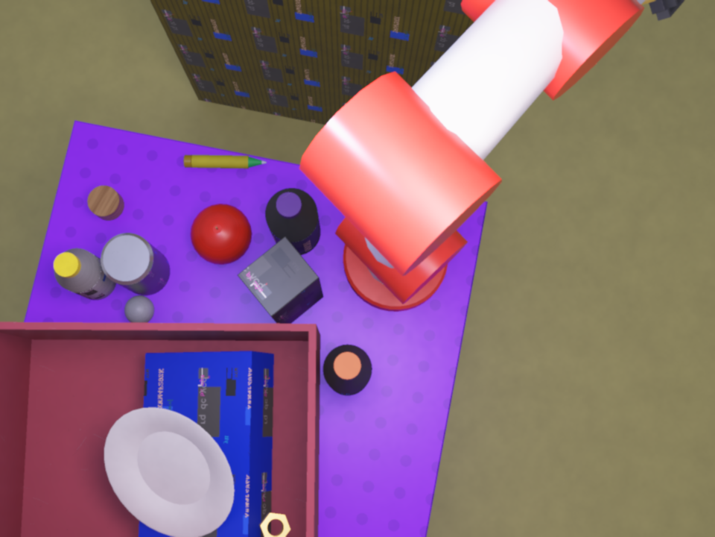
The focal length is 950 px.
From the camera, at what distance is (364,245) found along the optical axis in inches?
43.49

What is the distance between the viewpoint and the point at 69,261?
116.5 cm

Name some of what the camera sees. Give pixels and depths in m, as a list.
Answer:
- box [283, 283]: 1.110 m

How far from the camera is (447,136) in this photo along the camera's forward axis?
717 mm

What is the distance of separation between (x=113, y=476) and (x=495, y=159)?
123.4 centimetres

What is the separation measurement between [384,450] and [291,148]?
101.2 centimetres

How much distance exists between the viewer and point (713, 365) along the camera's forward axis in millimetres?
2066

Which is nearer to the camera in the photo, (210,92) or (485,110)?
(485,110)

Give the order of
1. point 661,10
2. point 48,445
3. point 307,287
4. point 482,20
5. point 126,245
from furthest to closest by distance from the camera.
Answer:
point 48,445
point 126,245
point 307,287
point 661,10
point 482,20

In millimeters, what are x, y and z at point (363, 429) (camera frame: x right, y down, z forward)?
(8, 216, 1280)

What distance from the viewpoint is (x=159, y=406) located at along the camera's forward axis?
3.983 feet

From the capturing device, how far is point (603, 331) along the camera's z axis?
2075mm

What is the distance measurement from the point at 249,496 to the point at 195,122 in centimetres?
117.7

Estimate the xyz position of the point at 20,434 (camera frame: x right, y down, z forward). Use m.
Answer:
(-0.442, 0.217, 1.249)

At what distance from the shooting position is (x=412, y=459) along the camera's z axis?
127.5 centimetres

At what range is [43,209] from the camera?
210.5cm

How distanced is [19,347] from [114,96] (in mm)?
1030

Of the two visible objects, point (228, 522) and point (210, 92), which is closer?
point (228, 522)
